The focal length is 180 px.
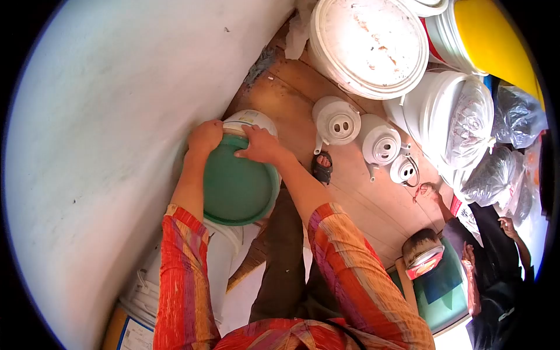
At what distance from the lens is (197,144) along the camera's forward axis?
0.36 metres

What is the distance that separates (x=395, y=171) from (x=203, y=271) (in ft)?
2.54

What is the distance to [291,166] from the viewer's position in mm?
354

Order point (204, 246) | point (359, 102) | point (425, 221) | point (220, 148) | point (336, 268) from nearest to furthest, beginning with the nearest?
point (336, 268) → point (204, 246) → point (220, 148) → point (359, 102) → point (425, 221)

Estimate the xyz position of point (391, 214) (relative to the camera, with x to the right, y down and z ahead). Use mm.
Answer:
(771, 269, 1044)

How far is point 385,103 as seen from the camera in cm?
64.6

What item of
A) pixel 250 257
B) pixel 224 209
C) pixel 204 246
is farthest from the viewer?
pixel 250 257

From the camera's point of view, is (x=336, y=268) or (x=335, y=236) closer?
(x=336, y=268)

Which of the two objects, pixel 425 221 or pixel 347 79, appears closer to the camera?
pixel 347 79

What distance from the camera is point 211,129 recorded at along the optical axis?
396mm

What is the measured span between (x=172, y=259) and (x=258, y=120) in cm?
53.1

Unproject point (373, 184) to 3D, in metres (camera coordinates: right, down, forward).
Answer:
(0.530, 0.047, 0.914)

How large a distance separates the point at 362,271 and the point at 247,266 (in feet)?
2.38

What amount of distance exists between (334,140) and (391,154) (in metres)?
0.24

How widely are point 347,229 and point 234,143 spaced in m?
0.32

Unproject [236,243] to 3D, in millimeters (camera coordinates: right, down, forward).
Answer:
(-166, 261, 639)

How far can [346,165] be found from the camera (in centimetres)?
85.1

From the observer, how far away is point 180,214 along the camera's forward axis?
0.906 feet

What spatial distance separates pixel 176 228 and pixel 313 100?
0.69 metres

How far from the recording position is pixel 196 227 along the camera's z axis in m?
0.29

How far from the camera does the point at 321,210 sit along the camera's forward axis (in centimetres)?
27.9

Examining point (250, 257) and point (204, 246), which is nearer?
point (204, 246)

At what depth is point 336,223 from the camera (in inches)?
10.14
